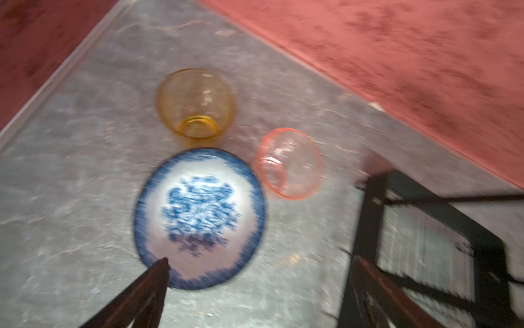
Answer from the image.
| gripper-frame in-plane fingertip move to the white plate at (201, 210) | 6.5 cm left, 5.1 cm down |
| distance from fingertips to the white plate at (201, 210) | 13.3 cm |
